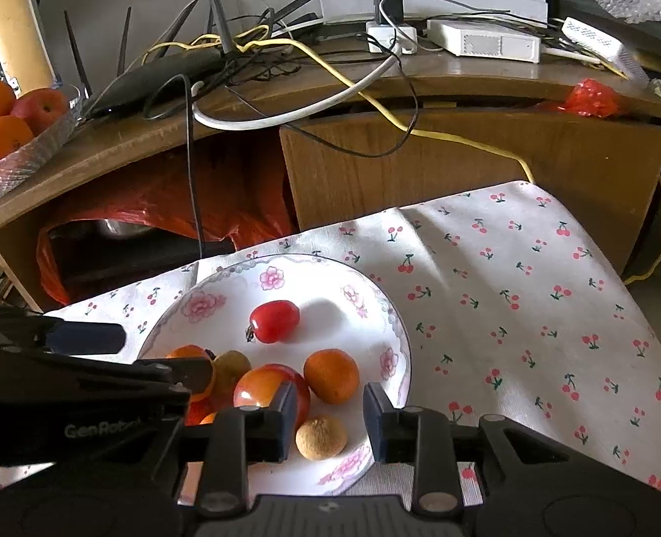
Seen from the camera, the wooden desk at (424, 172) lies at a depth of 32 cm.
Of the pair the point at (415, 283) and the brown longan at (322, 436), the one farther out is the point at (415, 283).
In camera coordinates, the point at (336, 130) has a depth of 30 cm.
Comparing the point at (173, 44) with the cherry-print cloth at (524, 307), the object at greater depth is the point at (173, 44).
